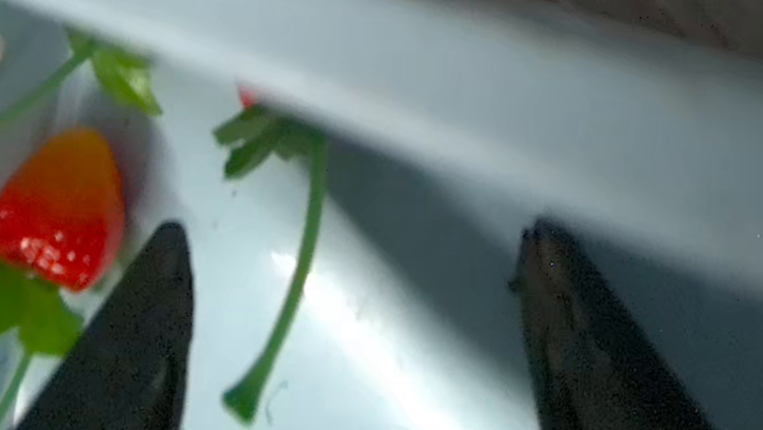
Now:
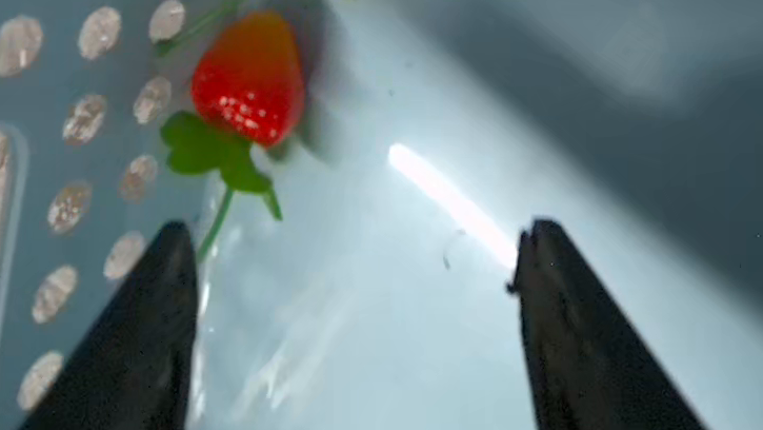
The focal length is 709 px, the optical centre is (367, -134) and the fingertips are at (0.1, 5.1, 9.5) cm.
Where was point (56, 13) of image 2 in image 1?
out of view
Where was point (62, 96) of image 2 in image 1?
out of view
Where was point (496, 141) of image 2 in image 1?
[331, 273]
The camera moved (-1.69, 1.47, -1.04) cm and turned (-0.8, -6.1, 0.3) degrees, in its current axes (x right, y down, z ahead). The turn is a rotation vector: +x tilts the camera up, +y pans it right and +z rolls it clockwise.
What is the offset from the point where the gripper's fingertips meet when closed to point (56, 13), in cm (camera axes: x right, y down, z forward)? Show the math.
Same point in image 1: out of view, so can't triangulate
Estimated depth ≈ 11.8 cm
Right of the camera = (x - centre x) · depth / focal length = (56 - 367) · 11.8 / 709 = -5.2 cm
Down from the camera = (y - centre y) · depth / focal length = (13 - (-134)) · 11.8 / 709 = 2.4 cm
Offset = (right, down, depth) - fingertips = (-5.2, 2.4, 11.8) - (0.1, 5.1, 9.5) = (-5.3, -2.7, 2.3) cm
Is that point where the fingertips would close? no
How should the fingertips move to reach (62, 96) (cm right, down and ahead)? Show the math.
Same point in image 1: out of view, so can't triangulate
Estimated depth ≈ 12.2 cm
Right of the camera ≈ -5.2 cm
Down from the camera ≈ 3.7 cm
Offset = (right, down, depth) - fingertips = (-5.2, 3.7, 12.2) - (0.1, 5.1, 9.5) = (-5.3, -1.4, 2.7) cm
Is that point where the fingertips would close? no
